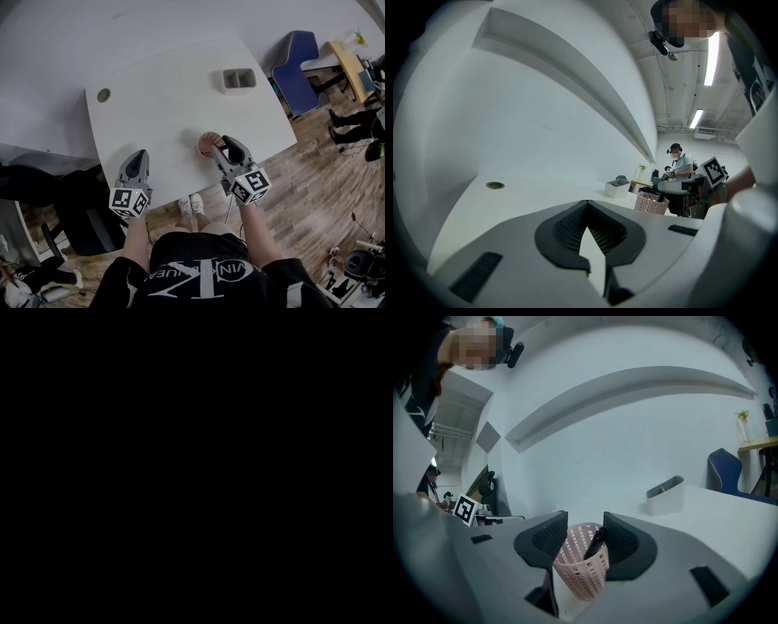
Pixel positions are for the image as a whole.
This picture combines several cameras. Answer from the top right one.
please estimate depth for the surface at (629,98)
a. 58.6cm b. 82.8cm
b.
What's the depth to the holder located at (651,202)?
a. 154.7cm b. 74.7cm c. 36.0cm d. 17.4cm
d.
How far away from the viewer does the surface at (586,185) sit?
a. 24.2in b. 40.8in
a.
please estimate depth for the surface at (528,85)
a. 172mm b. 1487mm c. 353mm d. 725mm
c.
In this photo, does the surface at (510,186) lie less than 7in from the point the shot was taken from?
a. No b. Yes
a.
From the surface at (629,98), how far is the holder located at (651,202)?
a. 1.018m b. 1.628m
a.
